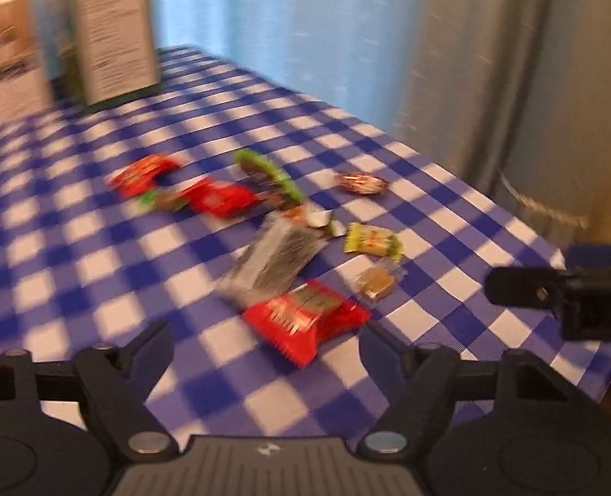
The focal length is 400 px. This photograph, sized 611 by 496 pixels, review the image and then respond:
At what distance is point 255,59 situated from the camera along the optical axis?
852 mm

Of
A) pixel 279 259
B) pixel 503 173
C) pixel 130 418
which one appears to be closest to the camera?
pixel 130 418

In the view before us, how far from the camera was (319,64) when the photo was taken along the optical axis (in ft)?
2.955

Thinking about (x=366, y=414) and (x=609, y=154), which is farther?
(x=609, y=154)

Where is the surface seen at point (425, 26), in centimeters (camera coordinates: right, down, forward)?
(35.6, -62.1, 98.8)

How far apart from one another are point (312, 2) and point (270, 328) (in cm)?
81.9

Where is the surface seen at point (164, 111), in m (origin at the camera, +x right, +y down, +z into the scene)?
(-0.174, -0.170, 0.463)

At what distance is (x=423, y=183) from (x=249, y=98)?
0.257 metres

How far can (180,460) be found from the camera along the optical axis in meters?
0.055

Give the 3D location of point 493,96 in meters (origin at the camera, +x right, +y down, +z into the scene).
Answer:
(0.588, -0.455, 1.085)

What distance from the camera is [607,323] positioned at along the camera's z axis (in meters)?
0.115

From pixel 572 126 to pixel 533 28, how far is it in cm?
30.3

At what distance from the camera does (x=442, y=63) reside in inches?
41.61

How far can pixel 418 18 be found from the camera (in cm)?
96.1

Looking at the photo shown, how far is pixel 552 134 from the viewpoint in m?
0.978

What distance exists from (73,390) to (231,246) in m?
0.231

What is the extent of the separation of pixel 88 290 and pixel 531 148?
1212 millimetres

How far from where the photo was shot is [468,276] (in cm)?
30.3

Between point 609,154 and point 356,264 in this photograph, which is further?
point 609,154

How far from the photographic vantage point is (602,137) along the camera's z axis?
0.873 meters

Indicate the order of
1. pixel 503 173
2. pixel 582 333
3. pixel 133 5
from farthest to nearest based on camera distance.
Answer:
pixel 503 173 → pixel 133 5 → pixel 582 333

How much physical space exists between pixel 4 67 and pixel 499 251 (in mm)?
634

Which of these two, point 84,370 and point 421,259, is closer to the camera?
point 84,370
